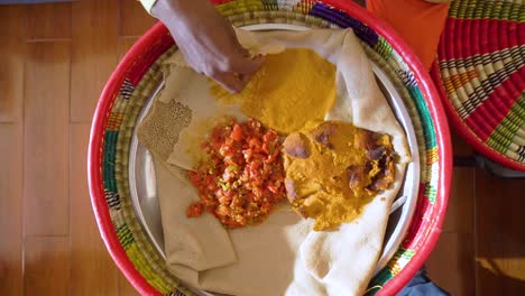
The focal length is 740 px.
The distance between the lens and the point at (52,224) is 120 cm.
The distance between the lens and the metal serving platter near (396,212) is 102 cm.
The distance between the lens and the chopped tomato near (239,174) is 102 cm.
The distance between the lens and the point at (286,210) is 104 cm.
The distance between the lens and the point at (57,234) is 119 cm.
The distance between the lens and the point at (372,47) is 101 cm.
